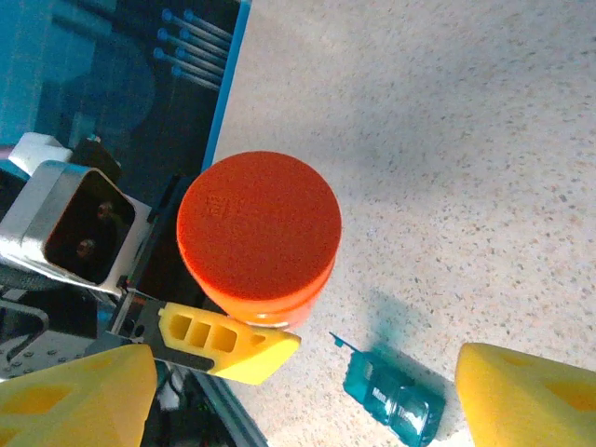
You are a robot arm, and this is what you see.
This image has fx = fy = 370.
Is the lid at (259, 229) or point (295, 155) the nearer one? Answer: The nearer one is the lid at (259, 229).
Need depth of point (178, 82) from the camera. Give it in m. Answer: 0.734 m or so.
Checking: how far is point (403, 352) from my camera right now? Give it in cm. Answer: The depth is 31.2 cm.
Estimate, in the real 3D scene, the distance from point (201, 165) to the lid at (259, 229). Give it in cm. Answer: It comes to 73.6 cm.
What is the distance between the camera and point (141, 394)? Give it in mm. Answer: The depth is 87 mm.
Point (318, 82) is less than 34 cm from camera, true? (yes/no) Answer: No.
